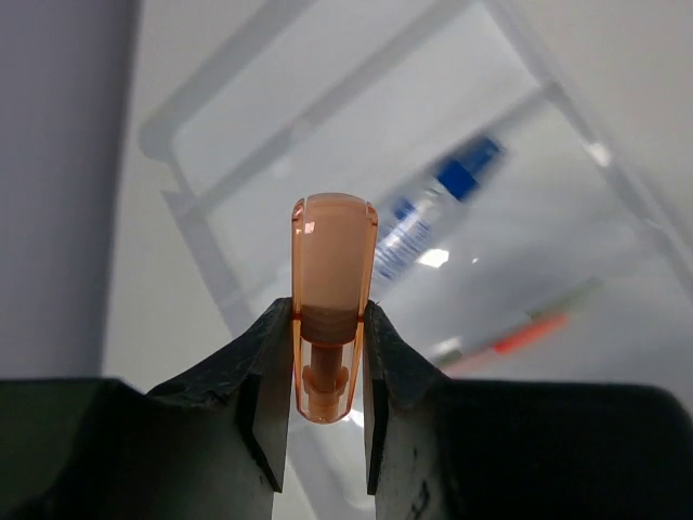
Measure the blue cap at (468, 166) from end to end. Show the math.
Real span ≈ 4.1 cm
Edge pixels: (446, 189), (494, 141)
Span in the image = √((494 - 446)² + (189 - 141)²) = 68 px
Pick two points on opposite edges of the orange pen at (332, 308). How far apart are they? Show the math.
Real span ≈ 2.2 cm
Edge pixels: (293, 308), (364, 308)
Span in the image = 364 - 293 = 71 px
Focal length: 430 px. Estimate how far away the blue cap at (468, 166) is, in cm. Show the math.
Distance from the camera = focal length · real span / span in the image = 430 · 4.1 / 68 = 25.9 cm
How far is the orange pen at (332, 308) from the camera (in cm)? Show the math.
Distance from the camera = focal length · real span / span in the image = 430 · 2.2 / 71 = 13.3 cm
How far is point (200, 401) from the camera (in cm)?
5.9
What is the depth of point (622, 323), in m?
0.243
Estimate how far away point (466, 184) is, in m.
0.261
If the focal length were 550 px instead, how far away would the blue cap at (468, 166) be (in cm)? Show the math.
Distance from the camera = focal length · real span / span in the image = 550 · 4.1 / 68 = 33.2 cm
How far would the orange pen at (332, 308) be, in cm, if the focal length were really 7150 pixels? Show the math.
Distance from the camera = focal length · real span / span in the image = 7150 · 2.2 / 71 = 221.5 cm
